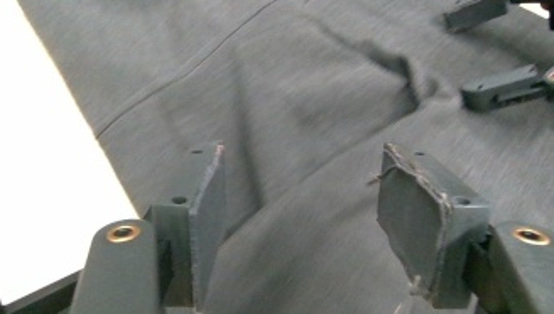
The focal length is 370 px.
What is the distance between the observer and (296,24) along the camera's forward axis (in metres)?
0.259

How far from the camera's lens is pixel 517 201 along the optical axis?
212 millimetres

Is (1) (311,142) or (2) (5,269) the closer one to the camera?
(2) (5,269)

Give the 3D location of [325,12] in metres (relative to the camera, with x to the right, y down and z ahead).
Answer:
(0.036, -0.107, 0.271)

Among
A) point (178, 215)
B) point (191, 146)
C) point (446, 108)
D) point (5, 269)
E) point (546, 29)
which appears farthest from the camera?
point (546, 29)

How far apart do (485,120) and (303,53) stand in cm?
12.8

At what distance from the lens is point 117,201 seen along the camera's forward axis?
176 mm

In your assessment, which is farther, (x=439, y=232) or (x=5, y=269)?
(x=5, y=269)

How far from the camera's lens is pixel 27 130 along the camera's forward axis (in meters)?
0.186

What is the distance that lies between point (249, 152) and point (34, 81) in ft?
0.413

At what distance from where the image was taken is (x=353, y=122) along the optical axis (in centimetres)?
22.4

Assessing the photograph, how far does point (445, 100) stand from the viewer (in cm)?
24.2

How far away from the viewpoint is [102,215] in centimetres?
17.2

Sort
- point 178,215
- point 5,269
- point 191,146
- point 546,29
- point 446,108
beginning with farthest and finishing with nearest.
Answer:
point 546,29
point 446,108
point 191,146
point 5,269
point 178,215

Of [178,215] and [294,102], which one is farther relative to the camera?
[294,102]

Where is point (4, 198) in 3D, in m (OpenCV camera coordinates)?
(-0.127, 0.019, 0.168)

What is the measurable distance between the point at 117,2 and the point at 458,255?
251mm

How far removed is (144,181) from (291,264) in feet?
0.273

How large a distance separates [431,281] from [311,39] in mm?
205

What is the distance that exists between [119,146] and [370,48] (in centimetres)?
17.9

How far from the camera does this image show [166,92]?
0.697 feet

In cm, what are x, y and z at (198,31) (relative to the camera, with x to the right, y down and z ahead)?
(-5.2, -8.3, 24.0)

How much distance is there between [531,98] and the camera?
217mm
